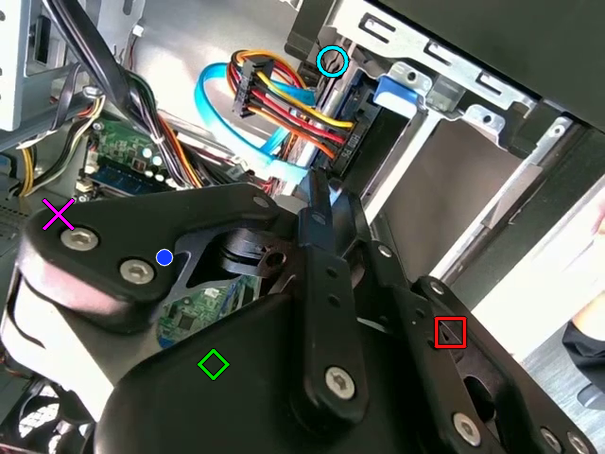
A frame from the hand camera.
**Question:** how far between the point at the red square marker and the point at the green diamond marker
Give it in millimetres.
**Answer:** 70 mm

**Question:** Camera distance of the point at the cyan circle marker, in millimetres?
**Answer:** 235 mm

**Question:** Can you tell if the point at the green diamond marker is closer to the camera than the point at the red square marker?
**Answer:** yes

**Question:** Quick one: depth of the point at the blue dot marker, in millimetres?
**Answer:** 76 mm

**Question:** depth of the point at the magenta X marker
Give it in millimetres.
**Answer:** 73 mm

